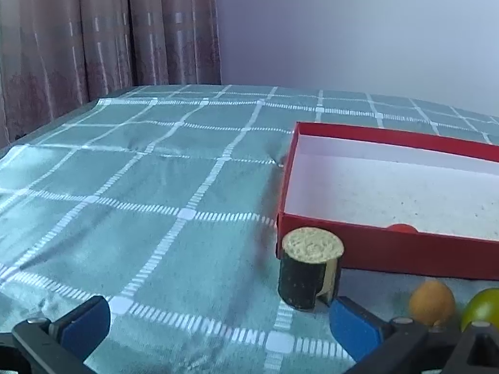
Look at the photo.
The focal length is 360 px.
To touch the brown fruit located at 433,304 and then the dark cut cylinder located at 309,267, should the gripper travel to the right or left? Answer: left
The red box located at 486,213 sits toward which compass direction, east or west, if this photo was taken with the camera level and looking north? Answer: east
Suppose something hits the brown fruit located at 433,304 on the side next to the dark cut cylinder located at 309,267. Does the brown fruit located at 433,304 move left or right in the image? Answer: right
